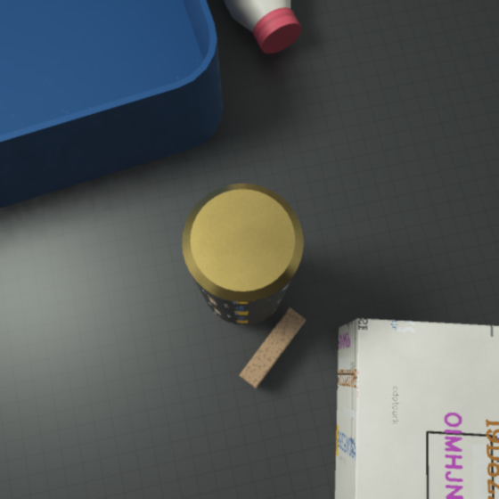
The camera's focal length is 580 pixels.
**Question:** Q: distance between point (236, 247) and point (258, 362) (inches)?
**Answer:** 5

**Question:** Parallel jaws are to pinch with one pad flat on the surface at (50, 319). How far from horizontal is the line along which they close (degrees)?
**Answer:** 90

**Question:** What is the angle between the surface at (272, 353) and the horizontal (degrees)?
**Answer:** 1

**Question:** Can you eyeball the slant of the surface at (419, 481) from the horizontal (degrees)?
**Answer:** 0

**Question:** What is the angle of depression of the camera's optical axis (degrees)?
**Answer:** 78

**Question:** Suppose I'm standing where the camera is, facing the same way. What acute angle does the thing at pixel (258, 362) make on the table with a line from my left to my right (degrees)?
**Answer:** 53

